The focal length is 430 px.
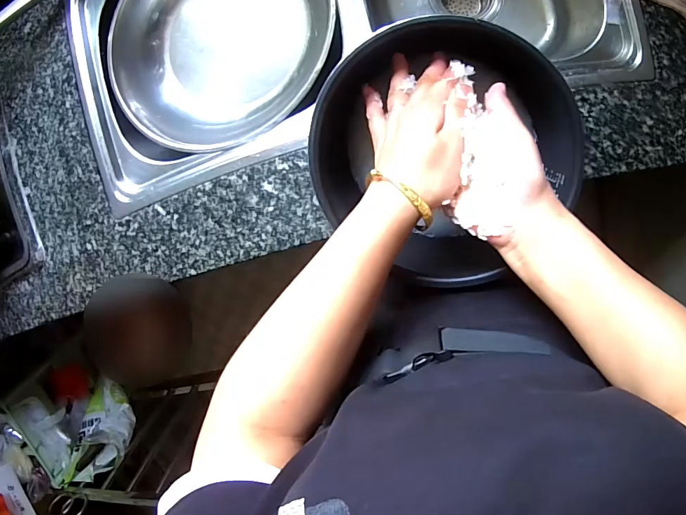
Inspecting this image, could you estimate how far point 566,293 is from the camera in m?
0.27

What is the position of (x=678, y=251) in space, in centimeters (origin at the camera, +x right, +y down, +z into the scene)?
(68.7, -2.5, 69.5)

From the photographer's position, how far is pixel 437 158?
29.3cm

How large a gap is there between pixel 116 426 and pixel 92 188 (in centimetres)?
85.1

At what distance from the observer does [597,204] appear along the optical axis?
110.8 cm

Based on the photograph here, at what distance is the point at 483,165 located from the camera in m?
0.30

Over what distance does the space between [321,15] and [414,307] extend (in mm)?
374

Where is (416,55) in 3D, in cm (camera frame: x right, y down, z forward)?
(6.2, -18.4, 35.8)

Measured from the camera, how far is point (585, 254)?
0.862ft

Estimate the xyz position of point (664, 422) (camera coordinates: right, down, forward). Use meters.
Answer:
(0.171, 0.088, 0.172)

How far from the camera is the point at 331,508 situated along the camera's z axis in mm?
164

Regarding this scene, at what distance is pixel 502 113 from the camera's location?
0.29m

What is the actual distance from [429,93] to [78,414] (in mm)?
1409

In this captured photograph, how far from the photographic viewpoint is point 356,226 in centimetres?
30.9

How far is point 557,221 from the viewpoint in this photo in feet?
0.89
